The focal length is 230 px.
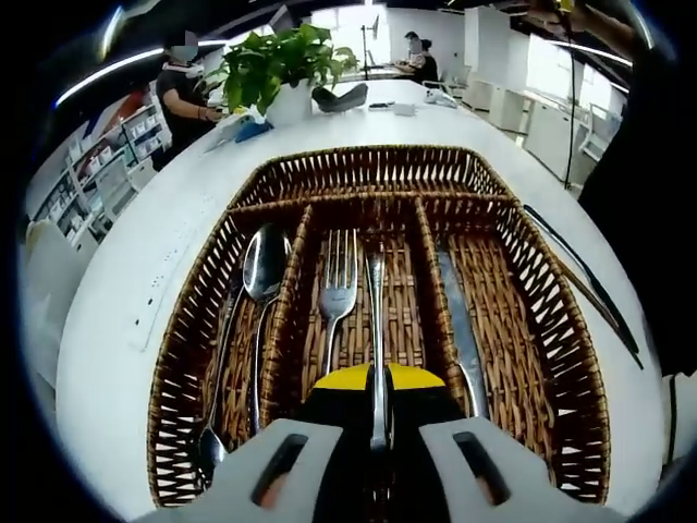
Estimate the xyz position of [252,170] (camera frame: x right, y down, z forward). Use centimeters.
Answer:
(-20.7, -17.2, 33.9)

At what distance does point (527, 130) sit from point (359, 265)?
3966 mm

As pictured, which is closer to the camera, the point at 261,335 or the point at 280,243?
the point at 261,335

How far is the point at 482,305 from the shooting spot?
0.15 m

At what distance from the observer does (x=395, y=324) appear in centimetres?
14.7

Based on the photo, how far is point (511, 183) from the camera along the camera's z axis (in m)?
0.26

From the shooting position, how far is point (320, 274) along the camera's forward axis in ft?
0.57

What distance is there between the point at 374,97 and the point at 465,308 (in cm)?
88.1

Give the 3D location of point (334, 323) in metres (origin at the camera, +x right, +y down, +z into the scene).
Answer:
(-0.023, 0.036, 0.147)

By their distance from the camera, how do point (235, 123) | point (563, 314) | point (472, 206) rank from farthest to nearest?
point (235, 123)
point (472, 206)
point (563, 314)

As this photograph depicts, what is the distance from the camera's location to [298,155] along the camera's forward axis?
0.745 ft

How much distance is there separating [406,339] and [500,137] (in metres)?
0.50

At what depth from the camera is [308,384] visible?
12.3 cm

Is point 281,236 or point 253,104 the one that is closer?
point 281,236

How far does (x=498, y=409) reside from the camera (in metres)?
0.10

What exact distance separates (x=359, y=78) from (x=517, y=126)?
239.1 centimetres

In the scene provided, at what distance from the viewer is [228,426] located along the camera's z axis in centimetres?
10.1
